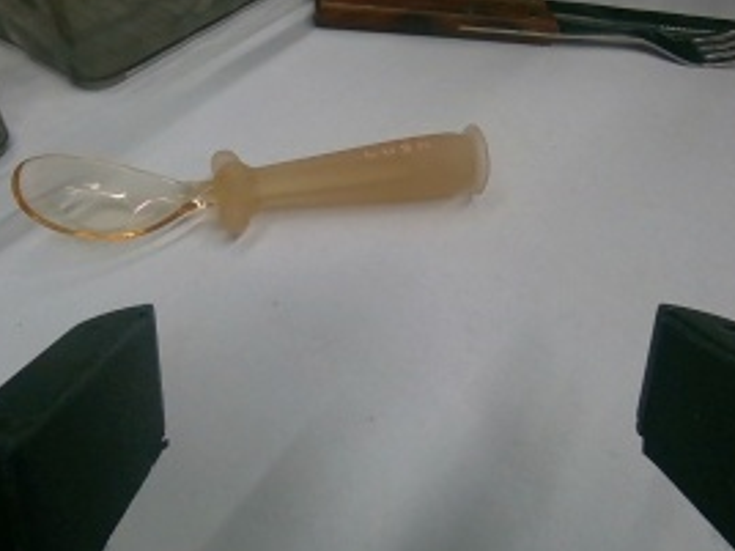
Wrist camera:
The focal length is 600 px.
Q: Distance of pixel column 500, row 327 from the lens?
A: Maybe 16.0 centimetres.
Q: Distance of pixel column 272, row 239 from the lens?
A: Maybe 17.0 centimetres.
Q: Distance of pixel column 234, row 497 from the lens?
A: Maybe 12.3 centimetres.
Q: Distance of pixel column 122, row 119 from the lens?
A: Maybe 19.6 centimetres.
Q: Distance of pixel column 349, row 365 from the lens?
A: Maybe 14.7 centimetres.
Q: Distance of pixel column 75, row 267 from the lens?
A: Maybe 15.6 centimetres.
